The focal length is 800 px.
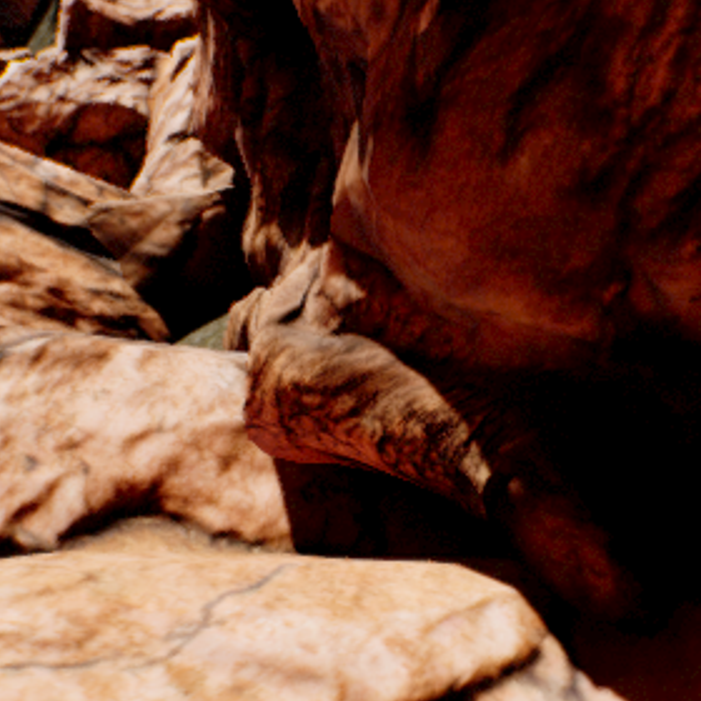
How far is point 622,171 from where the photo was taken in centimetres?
629

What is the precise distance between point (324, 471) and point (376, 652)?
464cm

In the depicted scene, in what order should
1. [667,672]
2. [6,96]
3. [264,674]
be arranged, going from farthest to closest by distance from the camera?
[6,96]
[264,674]
[667,672]

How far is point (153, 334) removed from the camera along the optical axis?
21386 millimetres

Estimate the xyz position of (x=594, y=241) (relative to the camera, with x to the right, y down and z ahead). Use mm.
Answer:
(2146, -926, 6871)

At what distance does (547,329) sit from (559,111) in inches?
84.8

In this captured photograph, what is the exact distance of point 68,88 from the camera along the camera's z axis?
118ft

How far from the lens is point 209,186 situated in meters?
26.6

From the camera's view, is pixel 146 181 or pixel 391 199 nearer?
pixel 391 199

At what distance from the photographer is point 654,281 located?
6.51 metres

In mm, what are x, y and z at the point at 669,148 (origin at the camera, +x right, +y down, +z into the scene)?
(2359, -1459, 5790)

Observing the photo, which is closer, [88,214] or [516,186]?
[516,186]

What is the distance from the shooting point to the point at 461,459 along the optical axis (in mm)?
8243

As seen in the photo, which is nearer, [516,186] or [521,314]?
[516,186]

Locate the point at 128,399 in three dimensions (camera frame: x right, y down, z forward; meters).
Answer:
(-3.48, 0.85, 13.37)

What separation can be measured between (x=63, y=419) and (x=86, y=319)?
7.21 m

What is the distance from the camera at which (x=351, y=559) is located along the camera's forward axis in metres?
9.65

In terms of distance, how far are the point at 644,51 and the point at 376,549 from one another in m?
7.17

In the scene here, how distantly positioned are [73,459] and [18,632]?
469cm

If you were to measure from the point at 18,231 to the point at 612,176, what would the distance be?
17.9 meters

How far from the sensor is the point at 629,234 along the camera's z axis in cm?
642

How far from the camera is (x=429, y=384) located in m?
9.06

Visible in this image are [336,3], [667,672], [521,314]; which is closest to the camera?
[667,672]
